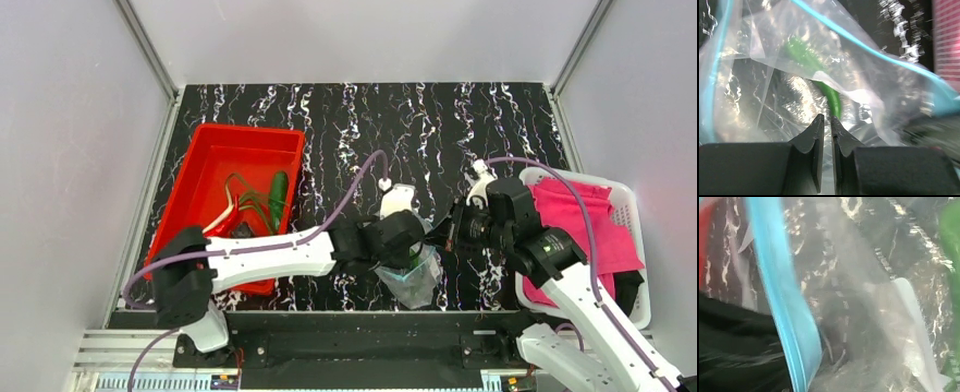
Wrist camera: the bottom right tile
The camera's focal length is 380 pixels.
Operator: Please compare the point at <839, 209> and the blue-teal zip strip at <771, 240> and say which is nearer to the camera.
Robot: The blue-teal zip strip at <771, 240>.
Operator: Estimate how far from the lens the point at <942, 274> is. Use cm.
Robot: Estimated at 28.9 cm.
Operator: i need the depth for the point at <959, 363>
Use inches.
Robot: Around 11.0 in.
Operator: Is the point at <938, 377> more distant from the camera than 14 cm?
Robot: yes
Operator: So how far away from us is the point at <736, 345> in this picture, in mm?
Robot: The depth is 154 mm.
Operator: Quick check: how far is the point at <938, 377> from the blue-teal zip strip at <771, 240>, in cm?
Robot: About 19.2 cm, straight-line.
